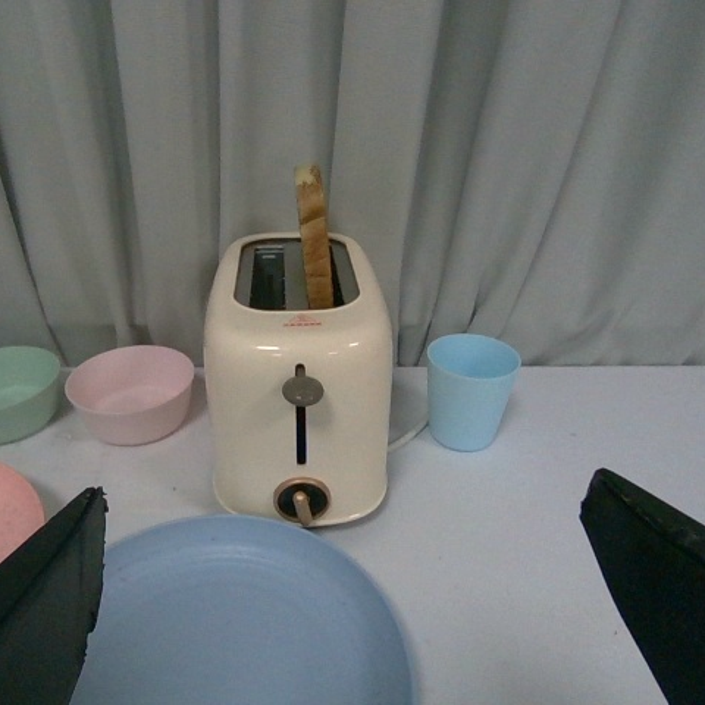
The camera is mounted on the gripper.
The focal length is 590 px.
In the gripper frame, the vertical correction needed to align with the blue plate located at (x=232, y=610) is 0.255 meters down.
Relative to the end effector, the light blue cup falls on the right.
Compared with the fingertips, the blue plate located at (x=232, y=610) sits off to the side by 0.035 meters to the left.
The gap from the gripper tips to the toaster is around 0.253 meters.
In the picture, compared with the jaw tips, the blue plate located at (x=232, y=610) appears lower.
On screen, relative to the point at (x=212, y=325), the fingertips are lower.
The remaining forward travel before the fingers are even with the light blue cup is 0.323 meters.
